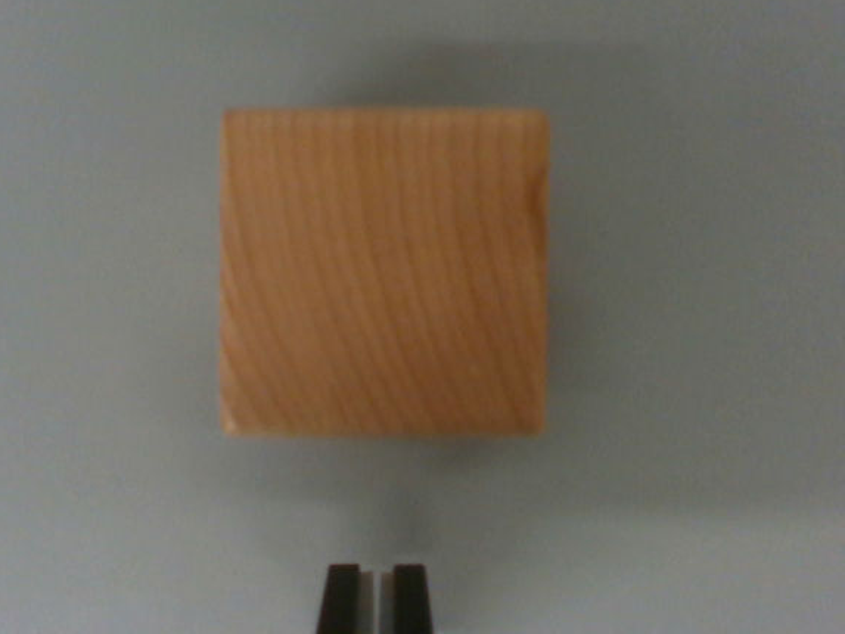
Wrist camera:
Q: How far should the jaws open to grab the light wooden cube?
a: 3.3 inches b: 0.9 inches c: 1.7 inches
A: c: 1.7 inches
Q: Tell me the distance from the camera to the light wooden cube.
a: 6.8 inches b: 3.3 inches c: 9.9 inches d: 4.7 inches
A: d: 4.7 inches
